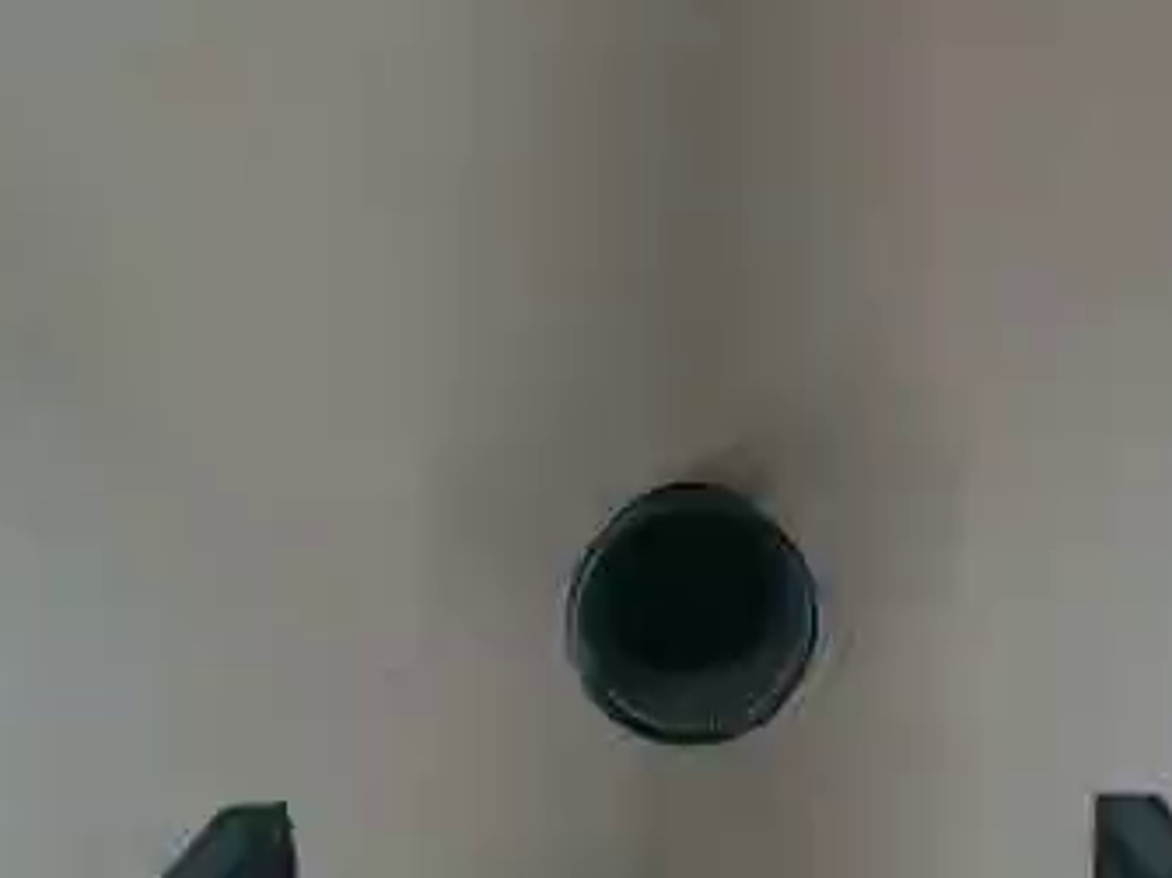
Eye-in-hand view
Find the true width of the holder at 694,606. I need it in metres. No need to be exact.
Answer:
I'd say 0.10 metres.
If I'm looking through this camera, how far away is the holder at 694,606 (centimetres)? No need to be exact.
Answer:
Its depth is about 56 centimetres.
